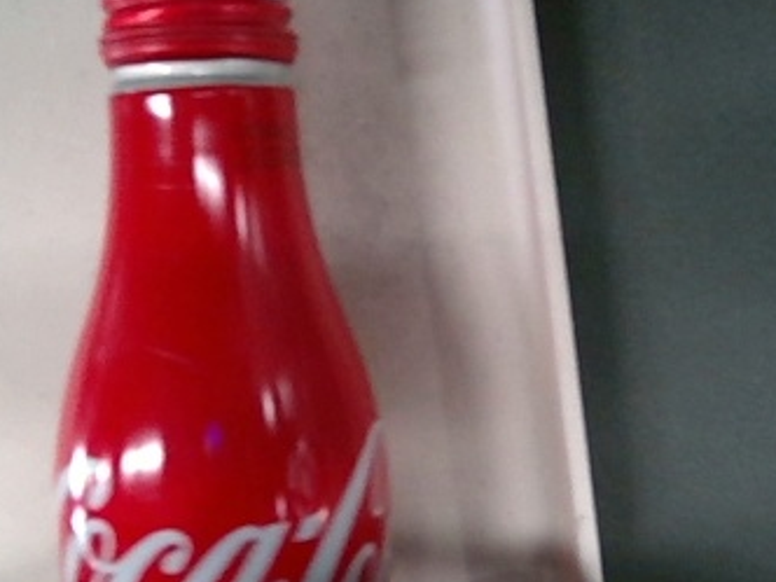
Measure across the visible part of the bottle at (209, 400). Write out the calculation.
Physical size ≈ 4.8 cm
Endpoints: (65, 403), (373, 397)
Size in the image = √((373 - 65)² + (403 - 397)²) = 308 px
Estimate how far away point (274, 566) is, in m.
0.13
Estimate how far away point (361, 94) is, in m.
0.17
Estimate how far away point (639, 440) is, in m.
0.17
